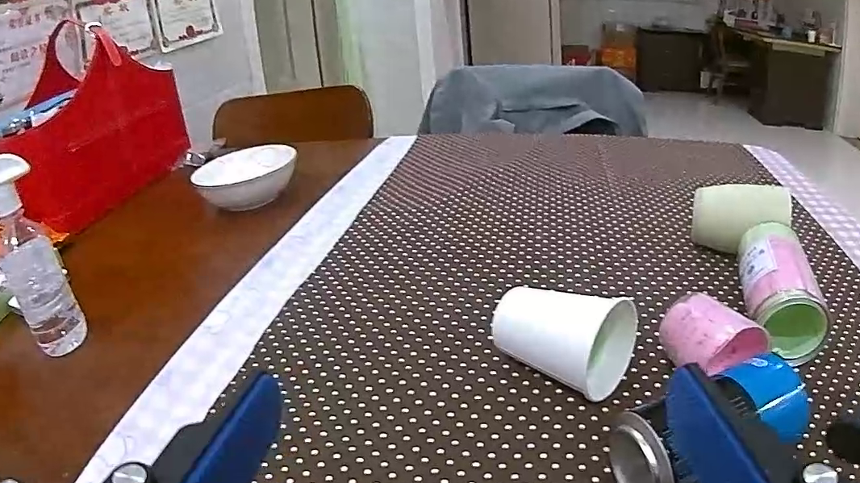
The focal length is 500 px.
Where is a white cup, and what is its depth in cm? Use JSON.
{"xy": [581, 341], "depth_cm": 30.1}
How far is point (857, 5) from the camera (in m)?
2.588
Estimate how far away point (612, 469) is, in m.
0.273
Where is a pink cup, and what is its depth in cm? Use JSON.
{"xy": [702, 330], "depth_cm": 30.6}
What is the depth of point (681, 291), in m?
0.434
